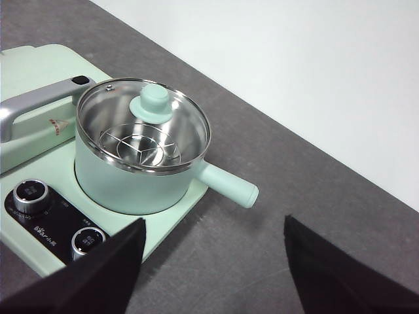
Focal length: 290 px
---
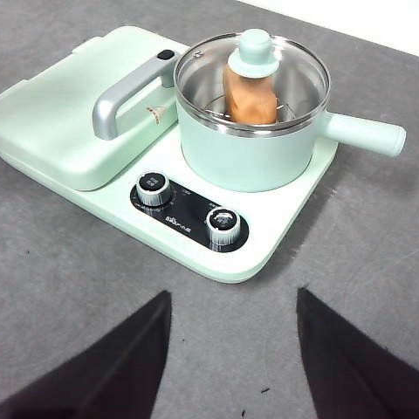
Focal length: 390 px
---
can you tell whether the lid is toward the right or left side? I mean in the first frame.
left
